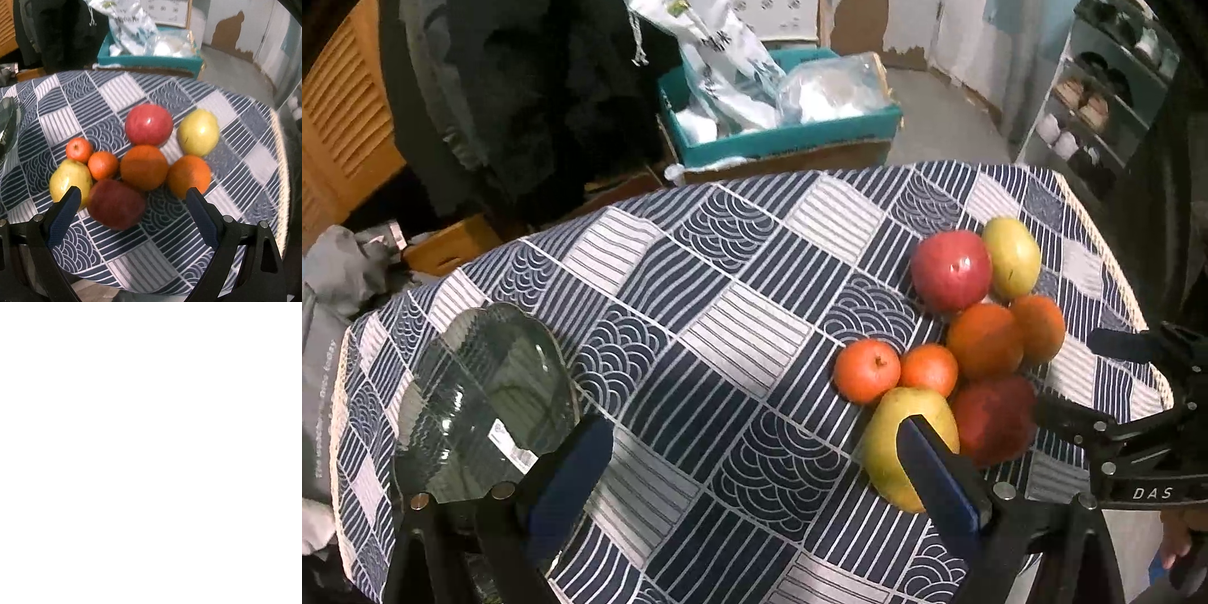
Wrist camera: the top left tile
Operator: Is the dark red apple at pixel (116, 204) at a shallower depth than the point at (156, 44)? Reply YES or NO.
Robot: YES
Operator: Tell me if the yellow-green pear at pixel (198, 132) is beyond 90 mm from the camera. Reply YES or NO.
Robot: YES
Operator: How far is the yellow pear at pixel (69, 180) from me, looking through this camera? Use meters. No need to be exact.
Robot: The distance from the camera to the yellow pear at pixel (69, 180) is 0.16 m.
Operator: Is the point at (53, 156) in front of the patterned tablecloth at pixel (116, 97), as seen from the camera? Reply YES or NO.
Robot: YES
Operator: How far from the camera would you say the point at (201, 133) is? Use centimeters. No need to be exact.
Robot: The camera sees the point at (201, 133) at a depth of 20 cm.
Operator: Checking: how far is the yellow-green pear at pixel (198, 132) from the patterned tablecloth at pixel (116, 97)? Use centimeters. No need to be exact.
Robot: The yellow-green pear at pixel (198, 132) and the patterned tablecloth at pixel (116, 97) sit about 18 cm from each other.
